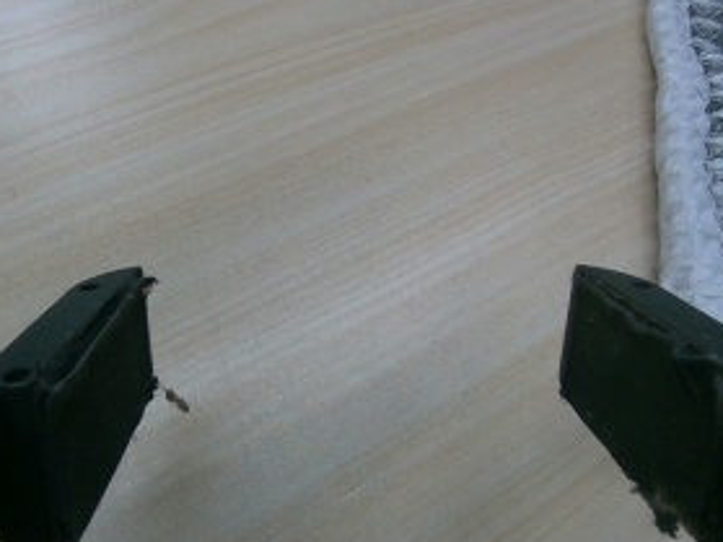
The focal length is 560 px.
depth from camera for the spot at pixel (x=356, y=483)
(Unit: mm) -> Estimated at 116 millimeters.
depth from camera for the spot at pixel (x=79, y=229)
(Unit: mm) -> Estimated at 135 millimeters.
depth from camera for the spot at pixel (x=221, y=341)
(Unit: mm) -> Estimated at 127 millimeters.
